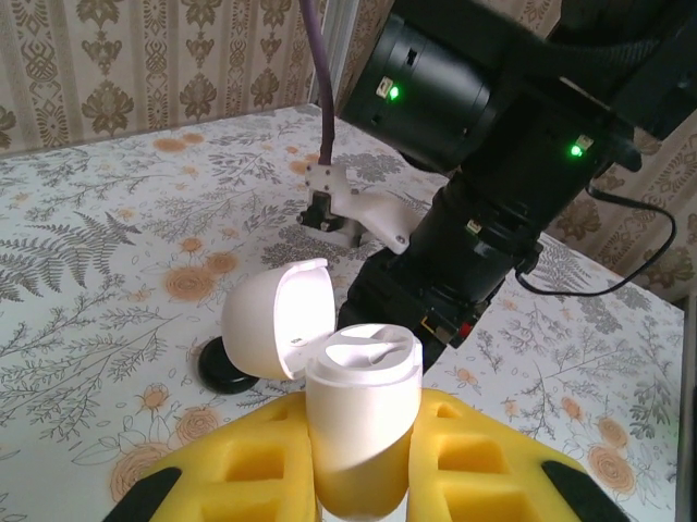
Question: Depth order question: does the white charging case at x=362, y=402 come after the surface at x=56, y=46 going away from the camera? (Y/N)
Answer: N

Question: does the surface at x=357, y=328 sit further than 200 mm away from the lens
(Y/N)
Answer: N

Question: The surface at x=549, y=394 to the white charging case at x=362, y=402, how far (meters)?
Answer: Straight line: 0.395 m.

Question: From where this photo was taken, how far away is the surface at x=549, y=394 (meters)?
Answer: It's roughly 0.400 m from the lens.

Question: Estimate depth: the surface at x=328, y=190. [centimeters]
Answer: Somewhere near 25.0 cm.

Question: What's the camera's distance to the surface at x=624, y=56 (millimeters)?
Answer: Approximately 151 mm.

